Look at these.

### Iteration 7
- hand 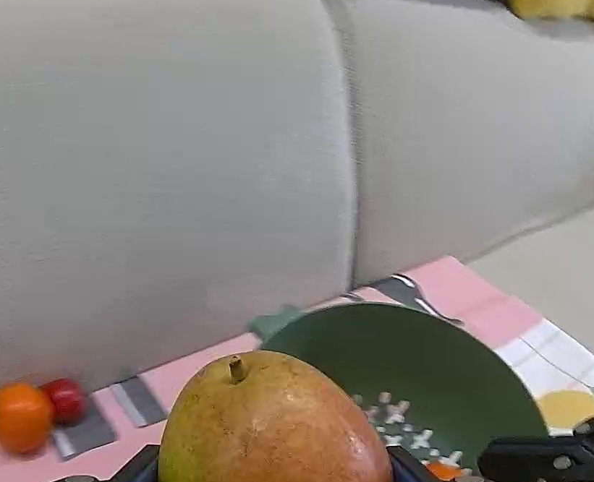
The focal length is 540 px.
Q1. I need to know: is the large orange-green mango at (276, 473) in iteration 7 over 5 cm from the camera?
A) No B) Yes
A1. B


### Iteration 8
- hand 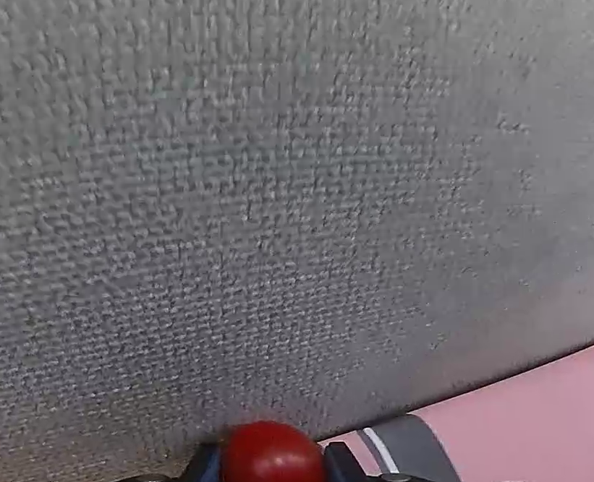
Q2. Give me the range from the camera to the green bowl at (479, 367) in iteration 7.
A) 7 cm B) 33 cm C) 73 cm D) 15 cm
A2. B

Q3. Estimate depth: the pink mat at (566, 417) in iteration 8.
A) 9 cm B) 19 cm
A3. B

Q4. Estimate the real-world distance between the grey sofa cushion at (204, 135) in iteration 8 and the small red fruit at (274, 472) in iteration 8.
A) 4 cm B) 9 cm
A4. B

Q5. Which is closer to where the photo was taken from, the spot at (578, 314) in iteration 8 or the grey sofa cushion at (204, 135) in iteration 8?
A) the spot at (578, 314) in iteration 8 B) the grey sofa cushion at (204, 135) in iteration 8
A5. B

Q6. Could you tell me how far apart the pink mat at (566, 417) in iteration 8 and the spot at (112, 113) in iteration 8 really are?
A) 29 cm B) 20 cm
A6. B

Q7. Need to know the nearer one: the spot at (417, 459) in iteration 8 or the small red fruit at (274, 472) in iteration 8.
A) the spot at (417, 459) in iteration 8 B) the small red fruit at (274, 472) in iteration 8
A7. B

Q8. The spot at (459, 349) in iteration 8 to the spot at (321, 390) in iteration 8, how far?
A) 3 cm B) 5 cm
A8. B

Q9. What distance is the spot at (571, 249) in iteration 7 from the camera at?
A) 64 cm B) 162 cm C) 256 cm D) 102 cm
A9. A

